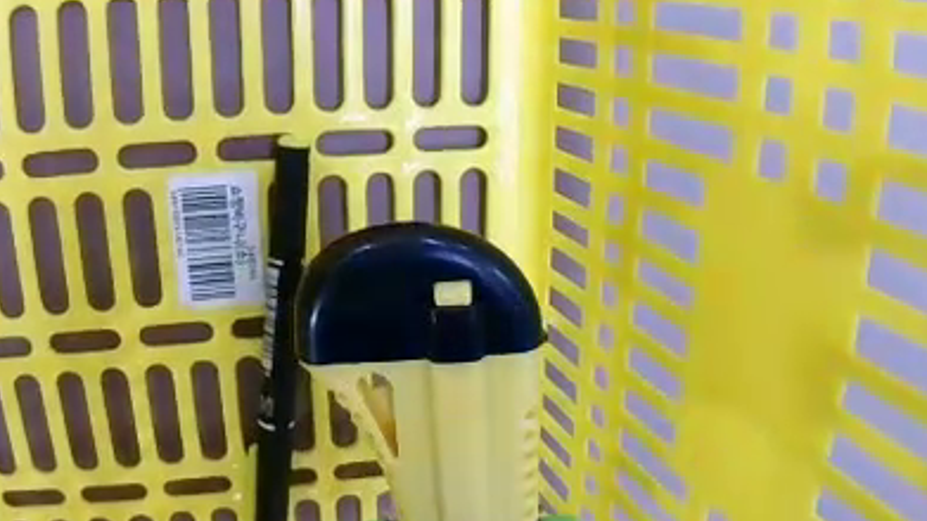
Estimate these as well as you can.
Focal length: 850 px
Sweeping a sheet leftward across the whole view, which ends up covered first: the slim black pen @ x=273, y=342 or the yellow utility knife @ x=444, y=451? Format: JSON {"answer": "the yellow utility knife"}
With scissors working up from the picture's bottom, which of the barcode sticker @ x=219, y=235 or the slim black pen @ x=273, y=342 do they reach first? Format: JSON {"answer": "the slim black pen"}
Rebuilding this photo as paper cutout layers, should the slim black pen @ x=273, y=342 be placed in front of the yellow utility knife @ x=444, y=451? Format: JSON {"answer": "no"}
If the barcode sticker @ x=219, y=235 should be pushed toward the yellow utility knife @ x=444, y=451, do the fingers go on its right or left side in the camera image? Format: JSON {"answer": "left"}
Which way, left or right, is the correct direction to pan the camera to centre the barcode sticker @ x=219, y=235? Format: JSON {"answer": "left"}
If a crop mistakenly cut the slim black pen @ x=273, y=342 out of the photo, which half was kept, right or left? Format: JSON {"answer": "right"}
